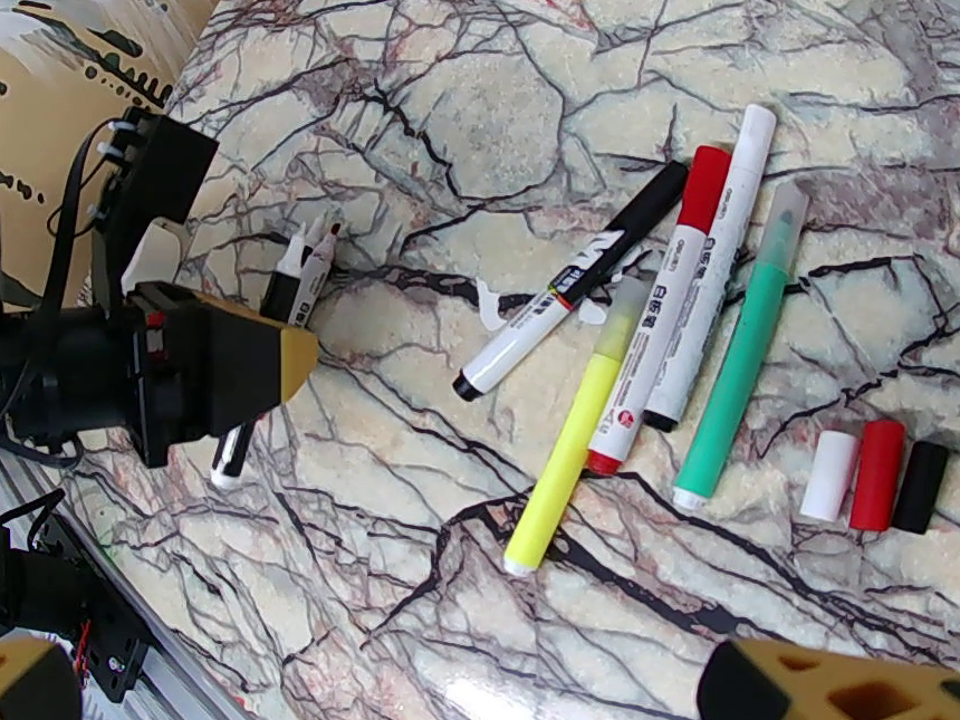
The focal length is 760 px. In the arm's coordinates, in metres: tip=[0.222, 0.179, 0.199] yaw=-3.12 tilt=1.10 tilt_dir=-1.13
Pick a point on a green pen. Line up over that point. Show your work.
Green pen: pixel (751, 336)
Where the gripper would land: (752, 600)
Offset right in the picture ≈ 0.014 m
Offset up in the picture ≈ 0.099 m
Picture right, in the arm's axes = (cos(yaw), sin(yaw)) = (cos(-3.12), sin(-3.12)) = (-1.000, -0.022)
Picture up, in the arm's axes = (-sin(yaw), cos(yaw)) = (0.022, -1.000)
Move = offset right * picture right + offset up * picture up = 0.014 * (-1.000, -0.022) + 0.099 * (0.022, -1.000) = (-0.012, -0.099) m
New position = tip + move = (0.222, 0.179) + (-0.012, -0.099) = (0.210, 0.080) m
Length of the move = sqrt((-0.012)^2 + (-0.099)^2) = 0.100 m
Lined up already (within 0.02 m)? 0.100 >= 0.02, so no
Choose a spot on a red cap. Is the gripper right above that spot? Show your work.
Red cap: pixel (712, 162)
Where the gripper would land: (752, 600)
Offset right in the picture ≈ 0.015 m, after correcting for the viewing angle (in raw pixels, the point is left of the landing spot)
Offset up in the picture ≈ 0.178 m
Picture right, in the arm's axes = (cos(yaw), sin(yaw)) = (cos(-3.12), sin(-3.12)) = (-1.000, -0.022)
Picture up, in the arm's axes = (-sin(yaw), cos(yaw)) = (0.022, -1.000)
Move = offset right * picture right + offset up * picture up = 0.015 * (-1.000, -0.022) + 0.178 * (0.022, -1.000) = (-0.011, -0.178) m
New position = tip + move = (0.222, 0.179) + (-0.011, -0.178) = (0.211, 0.001) m
Length of the move = sqrt((-0.011)^2 + (-0.178)^2) = 0.178 m
Lined up (within 0.02 m)? 0.178 >= 0.02, so no
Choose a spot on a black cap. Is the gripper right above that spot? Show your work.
Black cap: pixel (915, 504)
Where the gripper would land: (752, 600)
Offset right in the picture ≈ 0.067 m
Offset up in the picture ≈ 0.021 m
Picture right, in the arm's axes = (cos(yaw), sin(yaw)) = (cos(-3.12), sin(-3.12)) = (-1.000, -0.022)
Picture up, in the arm's axes = (-sin(yaw), cos(yaw)) = (0.022, -1.000)
Move = offset right * picture right + offset up * picture up = 0.067 * (-1.000, -0.022) + 0.021 * (0.022, -1.000) = (-0.067, -0.022) m
New position = tip + move = (0.222, 0.179) + (-0.067, -0.022) = (0.155, 0.157) m
Length of the move = sqrt((-0.067)^2 + (-0.022)^2) = 0.071 m
Lined up (within 0.02 m)? 0.071 >= 0.02, so no
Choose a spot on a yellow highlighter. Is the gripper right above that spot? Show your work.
Yellow highlighter: pixel (548, 504)
Where the gripper would land: (752, 600)
Offset right in the picture ≈ -0.079 m
Offset up in the picture ≈ 0.051 m
Picture right, in the arm's axes = (cos(yaw), sin(yaw)) = (cos(-3.12), sin(-3.12)) = (-1.000, -0.022)
Picture up, in the arm's axes = (-sin(yaw), cos(yaw)) = (0.022, -1.000)
Move = offset right * picture right + offset up * picture up = -0.079 * (-1.000, -0.022) + 0.051 * (0.022, -1.000) = (0.080, -0.049) m
New position = tip + move = (0.222, 0.179) + (0.080, -0.049) = (0.302, 0.130) m
Length of the move = sqrt(0.080^2 + (-0.049)^2) = 0.094 m
Lined up (within 0.02 m)? 0.094 >= 0.02, so no
